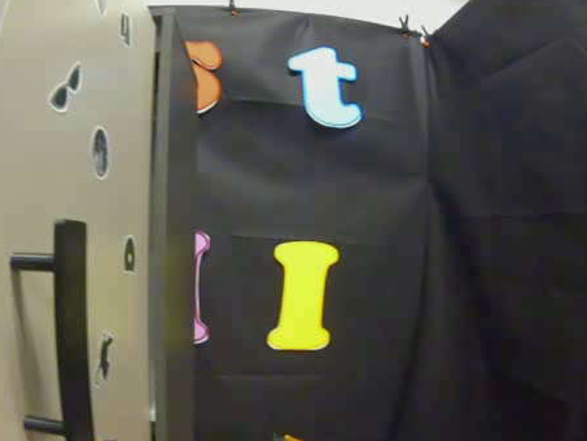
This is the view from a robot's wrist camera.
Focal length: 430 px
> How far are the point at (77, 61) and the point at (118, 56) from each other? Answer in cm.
6.9
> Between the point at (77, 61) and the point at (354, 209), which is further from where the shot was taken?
point at (354, 209)
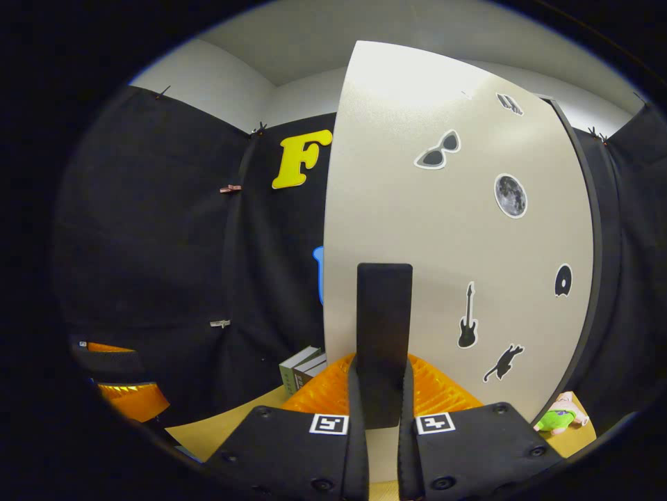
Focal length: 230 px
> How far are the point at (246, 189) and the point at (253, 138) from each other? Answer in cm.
33.6
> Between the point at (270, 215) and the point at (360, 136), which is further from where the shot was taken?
point at (270, 215)
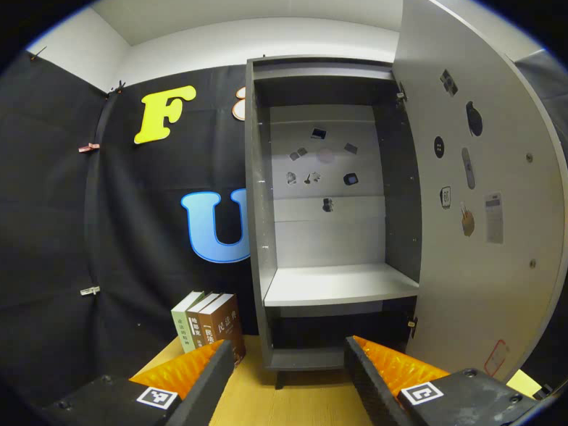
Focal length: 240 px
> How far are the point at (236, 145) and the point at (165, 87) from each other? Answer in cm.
54.0
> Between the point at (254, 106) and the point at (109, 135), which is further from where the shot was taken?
point at (109, 135)
